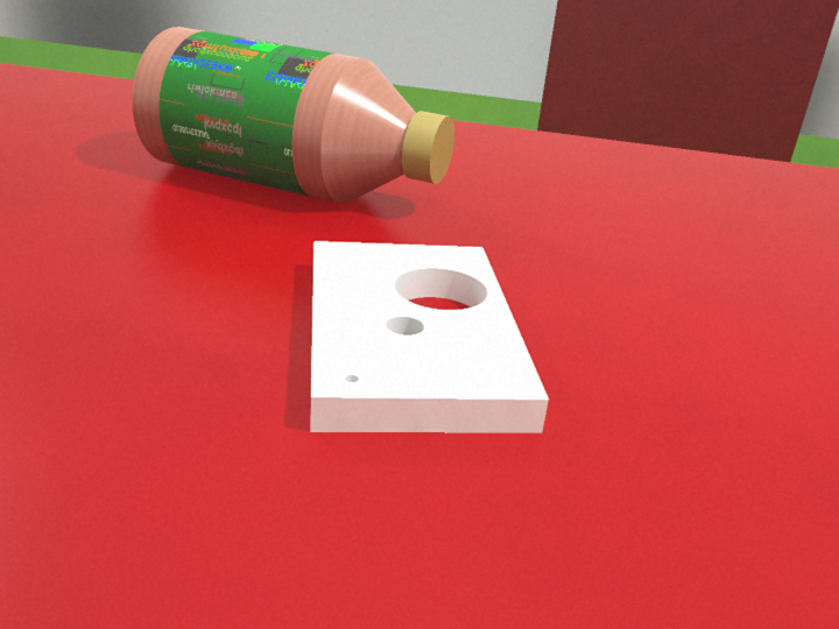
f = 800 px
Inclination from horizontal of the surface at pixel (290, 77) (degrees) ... 40
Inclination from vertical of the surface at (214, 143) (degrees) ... 14
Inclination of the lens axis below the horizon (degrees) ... 28
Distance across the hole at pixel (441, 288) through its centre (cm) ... 3.3
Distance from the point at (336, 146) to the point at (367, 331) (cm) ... 12.1
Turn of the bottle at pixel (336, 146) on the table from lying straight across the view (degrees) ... 22
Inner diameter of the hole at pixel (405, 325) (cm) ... 1.3
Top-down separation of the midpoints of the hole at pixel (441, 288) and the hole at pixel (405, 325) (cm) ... 3.1
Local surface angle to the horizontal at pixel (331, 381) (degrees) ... 0
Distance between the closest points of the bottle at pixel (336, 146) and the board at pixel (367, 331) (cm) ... 4.8
